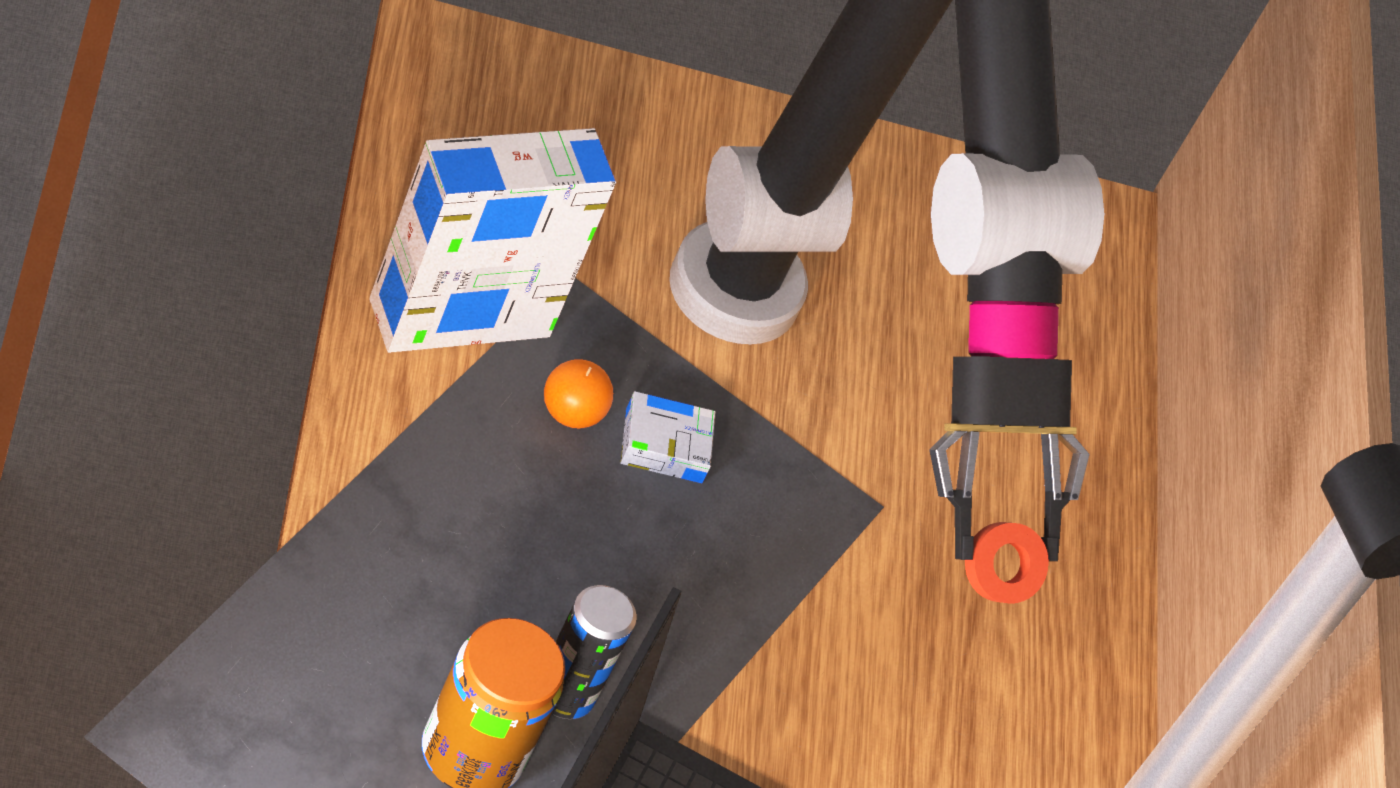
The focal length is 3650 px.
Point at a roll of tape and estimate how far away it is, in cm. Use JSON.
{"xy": [1028, 569], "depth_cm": 289.3}
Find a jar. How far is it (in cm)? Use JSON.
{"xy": [494, 705], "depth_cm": 291.0}
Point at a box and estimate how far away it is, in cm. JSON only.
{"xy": [668, 437], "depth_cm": 326.3}
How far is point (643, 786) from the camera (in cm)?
305.3
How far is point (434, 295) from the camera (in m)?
3.211
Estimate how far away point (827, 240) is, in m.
3.307
